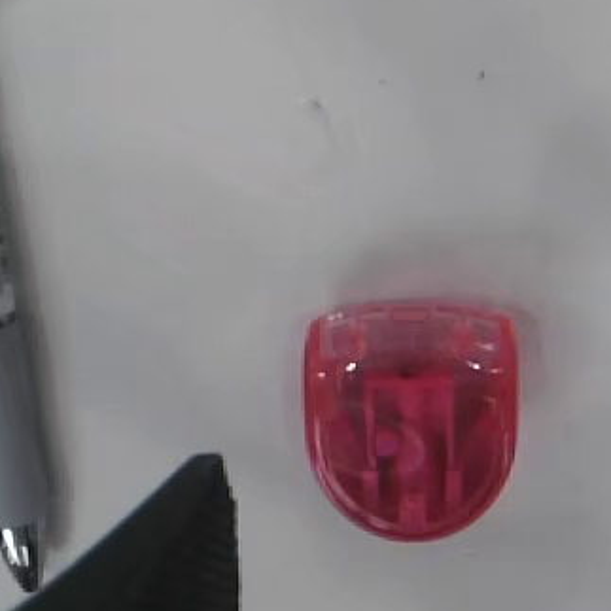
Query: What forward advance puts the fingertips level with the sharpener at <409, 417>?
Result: 3.4 cm forward.
